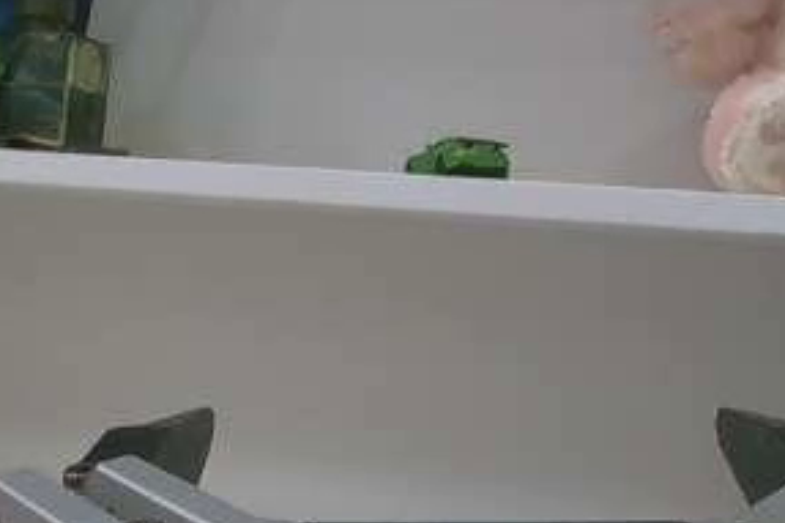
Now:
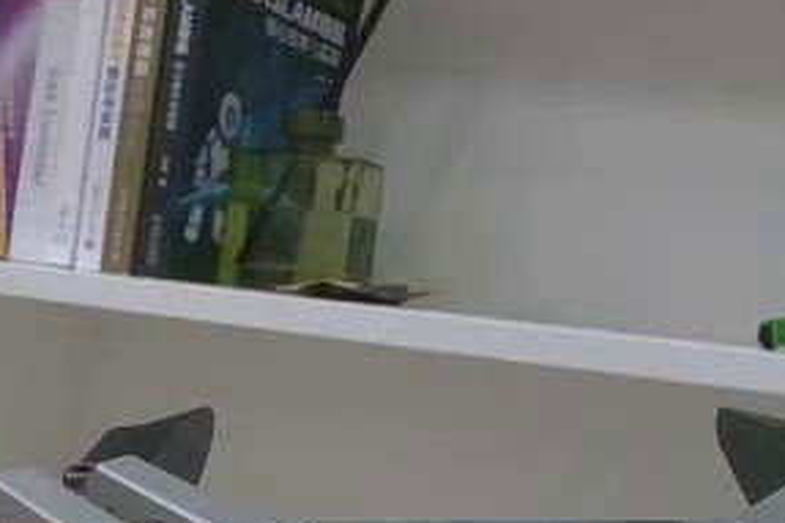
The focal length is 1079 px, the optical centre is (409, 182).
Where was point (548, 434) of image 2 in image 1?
[283, 289]
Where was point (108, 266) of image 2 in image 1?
out of view
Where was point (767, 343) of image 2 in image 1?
[411, 169]
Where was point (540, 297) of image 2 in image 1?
[274, 165]
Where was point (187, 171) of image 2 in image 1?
out of view
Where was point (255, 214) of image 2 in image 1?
out of view
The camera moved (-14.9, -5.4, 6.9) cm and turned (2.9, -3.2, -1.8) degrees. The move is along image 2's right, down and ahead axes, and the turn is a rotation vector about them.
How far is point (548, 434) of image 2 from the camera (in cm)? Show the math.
In image 1: (283, 289)
Lens distortion: small
With the camera's turn undone = (283, 289) rotated by (-2.9, 3.2, 1.8) degrees = (339, 341)
Parallax in x = 339 − 548 = -209 px
Pixels from centre = 339 − 409 = -70 px
Depth = (focal length × move right − pixels from centre × move ahead) / parallax = (1079 × (-14.9) − (-70) × 6.9) / (-209) = (-16077.1 − (-483)) / (-209) = -15594.1 / (-209) = 74.6 cm
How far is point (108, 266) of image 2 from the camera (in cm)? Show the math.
In image 1: out of view, so can't triangulate
Depth by eye ≈ 64.3 cm
